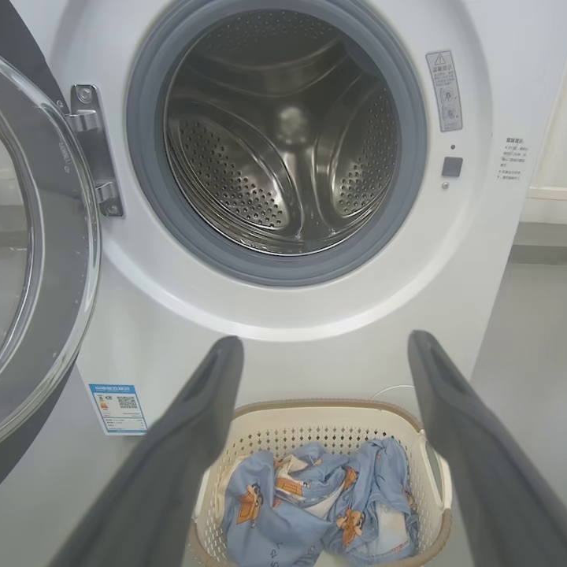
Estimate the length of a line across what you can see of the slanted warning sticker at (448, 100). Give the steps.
Actual size: about 8.1 cm
Edge pixels: (438, 51), (454, 130)
Size in the image = sqrt((454 - 438)^2 + (130 - 51)^2) = 81 px
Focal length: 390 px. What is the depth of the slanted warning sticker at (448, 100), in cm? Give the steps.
Distance from the camera = focal length * actual size / size in the image = 390 * 8.1 / 81 = 39.0 cm
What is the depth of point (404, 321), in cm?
53.7
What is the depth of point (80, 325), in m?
0.295
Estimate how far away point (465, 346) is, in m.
0.569
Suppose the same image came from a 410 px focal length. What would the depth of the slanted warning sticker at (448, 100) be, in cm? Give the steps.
Distance from the camera = focal length * actual size / size in the image = 410 * 8.1 / 81 = 41.0 cm
